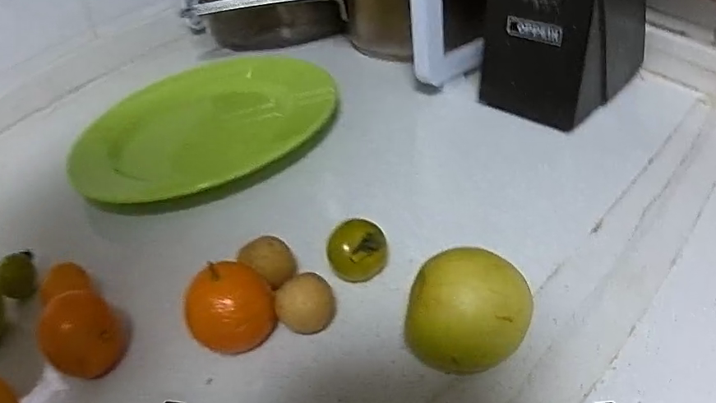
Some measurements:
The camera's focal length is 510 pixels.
Tell me whether the green tomato at column 356, row 246 needs to go down or up in the image to reach the black knife block at column 556, row 57.
Answer: up
Would a person carrying the green tomato at column 356, row 246 over to the black knife block at column 556, row 57 have to move it toward the right or the left side of the photo?
Answer: right
Does the green tomato at column 356, row 246 have a width smaller than 0.65 inches? Yes or no?
Answer: no
